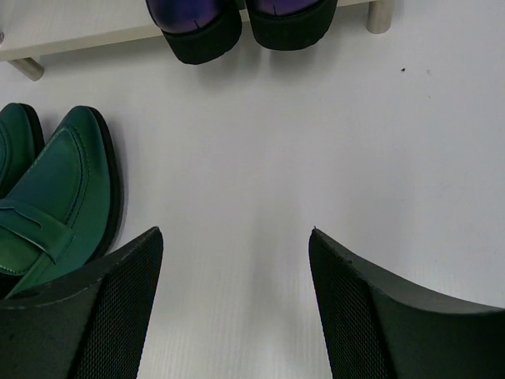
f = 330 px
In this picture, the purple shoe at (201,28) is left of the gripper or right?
left
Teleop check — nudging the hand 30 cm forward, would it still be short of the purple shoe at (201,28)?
no
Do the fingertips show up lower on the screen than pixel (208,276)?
no
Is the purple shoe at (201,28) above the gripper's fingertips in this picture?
yes
